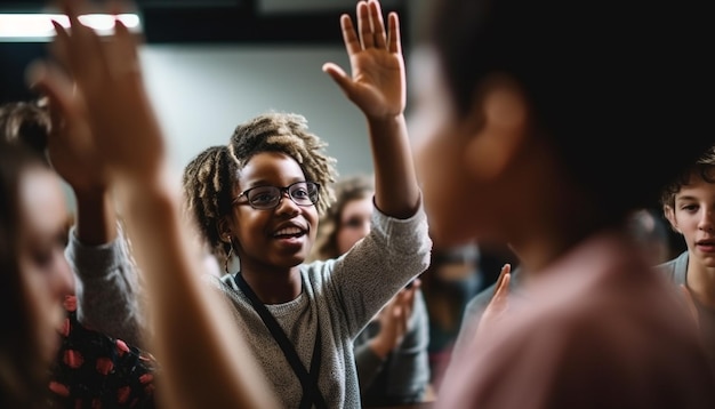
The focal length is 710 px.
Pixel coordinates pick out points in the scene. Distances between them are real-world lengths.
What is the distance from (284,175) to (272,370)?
233 mm

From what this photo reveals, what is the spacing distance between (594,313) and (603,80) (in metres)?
0.15

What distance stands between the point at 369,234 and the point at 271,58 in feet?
6.10

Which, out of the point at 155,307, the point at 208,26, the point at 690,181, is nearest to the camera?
the point at 155,307

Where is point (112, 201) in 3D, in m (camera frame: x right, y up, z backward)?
(-0.20, 0.00, -0.58)

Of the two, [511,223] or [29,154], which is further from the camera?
[29,154]

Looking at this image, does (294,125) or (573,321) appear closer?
(573,321)

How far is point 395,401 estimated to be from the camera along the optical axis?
152 centimetres

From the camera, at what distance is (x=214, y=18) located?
264 cm

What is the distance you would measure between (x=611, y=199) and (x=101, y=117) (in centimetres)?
34

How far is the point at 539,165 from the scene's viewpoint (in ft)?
1.63

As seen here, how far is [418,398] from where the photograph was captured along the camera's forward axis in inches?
61.0

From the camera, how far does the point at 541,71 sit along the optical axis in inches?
18.6

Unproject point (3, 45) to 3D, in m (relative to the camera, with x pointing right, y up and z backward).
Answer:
(-0.79, 0.36, -1.59)

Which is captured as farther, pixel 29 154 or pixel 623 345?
pixel 29 154

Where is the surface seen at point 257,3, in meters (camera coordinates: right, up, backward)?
(-0.38, 0.76, -2.70)

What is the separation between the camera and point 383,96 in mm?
723

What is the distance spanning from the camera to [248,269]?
2.85 ft

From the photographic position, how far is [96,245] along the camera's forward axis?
592 millimetres

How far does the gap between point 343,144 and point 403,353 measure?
0.62 m

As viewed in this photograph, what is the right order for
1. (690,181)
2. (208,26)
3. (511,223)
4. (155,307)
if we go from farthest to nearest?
(208,26), (690,181), (511,223), (155,307)

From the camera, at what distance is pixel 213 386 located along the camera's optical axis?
410 millimetres
